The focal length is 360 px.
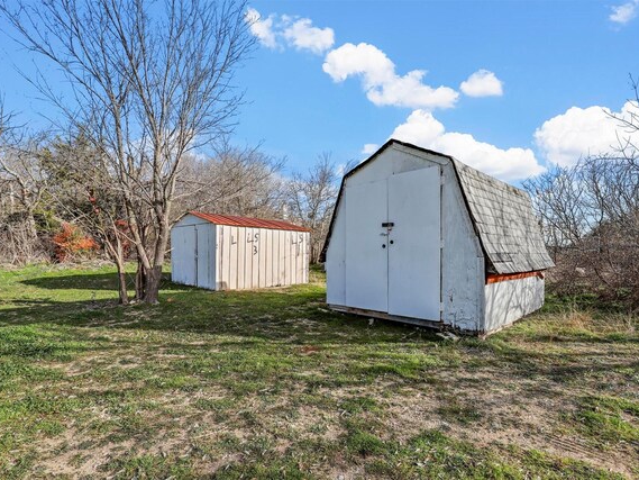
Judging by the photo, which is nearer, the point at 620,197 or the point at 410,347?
the point at 410,347

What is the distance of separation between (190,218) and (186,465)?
34.2ft

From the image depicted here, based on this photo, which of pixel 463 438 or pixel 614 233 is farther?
pixel 614 233

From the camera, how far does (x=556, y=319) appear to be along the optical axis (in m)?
6.10

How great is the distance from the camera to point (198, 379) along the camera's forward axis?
3.37 metres

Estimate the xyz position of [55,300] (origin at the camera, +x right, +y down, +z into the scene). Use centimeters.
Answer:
(-600, 138, 825)

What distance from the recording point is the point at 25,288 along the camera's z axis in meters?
10.4

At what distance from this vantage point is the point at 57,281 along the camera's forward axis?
38.6ft

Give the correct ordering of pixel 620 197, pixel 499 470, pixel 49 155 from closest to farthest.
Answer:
pixel 499 470
pixel 49 155
pixel 620 197

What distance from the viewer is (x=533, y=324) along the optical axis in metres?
5.84

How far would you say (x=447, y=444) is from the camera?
2.25 meters

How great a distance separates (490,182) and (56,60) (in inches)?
321

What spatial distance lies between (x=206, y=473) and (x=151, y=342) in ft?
10.4

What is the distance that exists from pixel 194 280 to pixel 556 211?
11885 millimetres

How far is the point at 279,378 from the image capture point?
11.2 ft

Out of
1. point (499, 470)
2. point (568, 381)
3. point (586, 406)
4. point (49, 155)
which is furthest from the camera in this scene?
point (49, 155)

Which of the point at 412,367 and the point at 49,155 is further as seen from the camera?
the point at 49,155

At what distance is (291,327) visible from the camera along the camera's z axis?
5.64 metres

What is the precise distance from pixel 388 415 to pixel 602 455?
4.36ft

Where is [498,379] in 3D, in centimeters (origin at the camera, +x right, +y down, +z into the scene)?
(175, 136, 343)

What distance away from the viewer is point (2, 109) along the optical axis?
710cm

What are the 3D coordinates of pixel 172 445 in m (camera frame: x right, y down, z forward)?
(-0.93, 1.30, 2.27)

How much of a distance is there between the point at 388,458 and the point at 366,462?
138 millimetres
